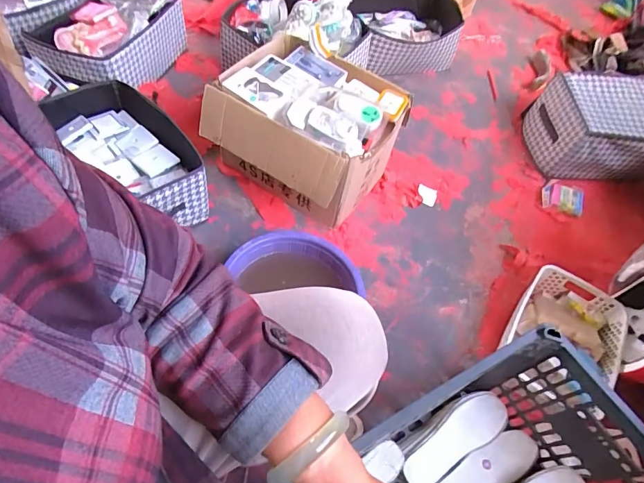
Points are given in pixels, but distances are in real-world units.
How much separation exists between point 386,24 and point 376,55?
0.832 feet

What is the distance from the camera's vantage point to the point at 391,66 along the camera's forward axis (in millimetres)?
1425

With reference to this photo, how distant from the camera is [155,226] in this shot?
307mm

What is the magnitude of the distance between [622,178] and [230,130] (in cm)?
118.2

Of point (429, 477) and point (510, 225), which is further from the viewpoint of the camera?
point (510, 225)

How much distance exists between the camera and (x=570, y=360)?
0.639 metres

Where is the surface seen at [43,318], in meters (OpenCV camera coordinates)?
(-0.145, 0.040, 0.202)

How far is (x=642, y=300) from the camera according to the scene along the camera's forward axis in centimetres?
94.2

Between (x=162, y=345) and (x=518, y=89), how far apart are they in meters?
1.600

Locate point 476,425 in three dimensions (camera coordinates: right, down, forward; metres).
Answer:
(0.282, 0.337, 0.767)

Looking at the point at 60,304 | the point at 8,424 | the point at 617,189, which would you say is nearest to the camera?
the point at 8,424

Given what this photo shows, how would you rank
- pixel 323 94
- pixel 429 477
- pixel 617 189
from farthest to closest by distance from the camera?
pixel 617 189
pixel 323 94
pixel 429 477

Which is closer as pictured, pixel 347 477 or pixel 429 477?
pixel 347 477

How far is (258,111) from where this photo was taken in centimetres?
85.4

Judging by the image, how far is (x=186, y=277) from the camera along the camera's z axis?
0.324m

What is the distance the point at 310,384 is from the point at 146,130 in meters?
0.962

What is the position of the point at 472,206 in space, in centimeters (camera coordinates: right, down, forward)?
(42.1, -10.0, 116.3)

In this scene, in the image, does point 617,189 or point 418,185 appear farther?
point 617,189

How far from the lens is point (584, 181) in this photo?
127.4cm

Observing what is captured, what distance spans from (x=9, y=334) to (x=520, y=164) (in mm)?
1370

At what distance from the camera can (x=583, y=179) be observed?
49.80 inches

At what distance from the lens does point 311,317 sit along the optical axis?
0.382 metres

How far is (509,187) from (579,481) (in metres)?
0.789
